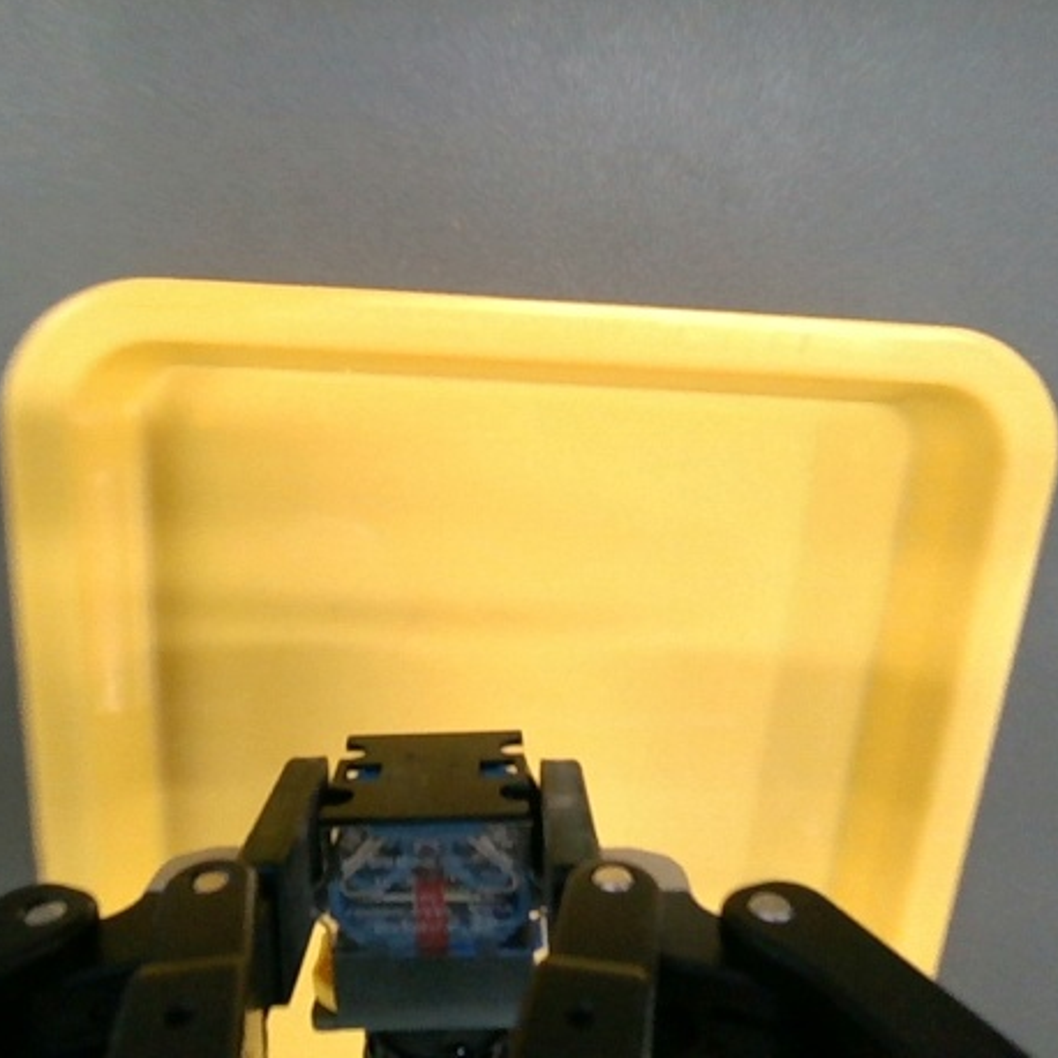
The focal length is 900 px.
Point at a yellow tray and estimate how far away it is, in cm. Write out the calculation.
Location: (710, 550)
Edge pixels: (15, 582), (1013, 652)
Span in the image = sqrt((1013 - 15)^2 + (652 - 582)^2) = 1000 px
True span: about 26.8 cm
Depth = focal length * true span / span in the image = 900 * 26.8 / 1000 = 24.1 cm
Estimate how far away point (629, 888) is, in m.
0.11
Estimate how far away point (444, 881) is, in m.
0.14
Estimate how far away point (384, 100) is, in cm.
22.8
